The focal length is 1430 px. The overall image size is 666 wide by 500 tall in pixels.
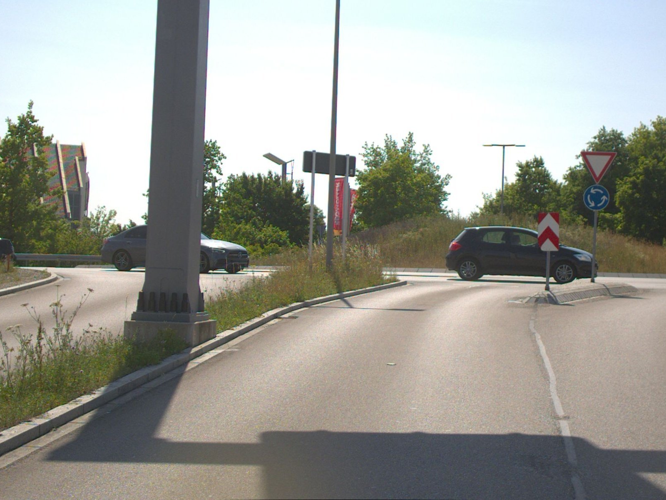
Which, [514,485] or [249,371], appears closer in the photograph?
[514,485]

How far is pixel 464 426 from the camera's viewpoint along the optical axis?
10716 millimetres

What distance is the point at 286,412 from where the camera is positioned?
11490mm

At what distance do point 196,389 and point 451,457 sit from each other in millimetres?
4050

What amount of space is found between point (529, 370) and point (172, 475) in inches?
264

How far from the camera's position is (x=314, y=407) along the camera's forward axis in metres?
11.8

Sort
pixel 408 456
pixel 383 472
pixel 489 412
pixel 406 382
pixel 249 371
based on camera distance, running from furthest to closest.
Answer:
pixel 249 371
pixel 406 382
pixel 489 412
pixel 408 456
pixel 383 472

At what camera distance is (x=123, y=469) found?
8.89 metres

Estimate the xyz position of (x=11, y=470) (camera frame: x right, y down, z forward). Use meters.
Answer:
(-2.01, 1.36, 8.90)

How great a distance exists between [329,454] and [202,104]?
26.0 feet

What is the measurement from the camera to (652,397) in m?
12.6

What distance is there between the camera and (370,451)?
957cm

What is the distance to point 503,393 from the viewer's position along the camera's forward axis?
1289 centimetres

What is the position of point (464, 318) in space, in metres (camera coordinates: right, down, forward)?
(2.06, 1.07, 22.29)

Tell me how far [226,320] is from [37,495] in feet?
36.3

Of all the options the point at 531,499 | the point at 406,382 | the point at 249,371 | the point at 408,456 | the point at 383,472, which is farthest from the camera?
the point at 249,371

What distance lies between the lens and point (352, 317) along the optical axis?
872 inches

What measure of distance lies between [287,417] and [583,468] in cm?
286

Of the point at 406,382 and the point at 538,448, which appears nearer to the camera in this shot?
the point at 538,448

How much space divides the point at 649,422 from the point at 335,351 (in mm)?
6164

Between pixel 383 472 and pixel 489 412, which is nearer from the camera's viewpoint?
pixel 383 472

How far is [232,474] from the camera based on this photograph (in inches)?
344

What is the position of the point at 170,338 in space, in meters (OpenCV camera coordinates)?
(-1.83, 0.99, 16.03)
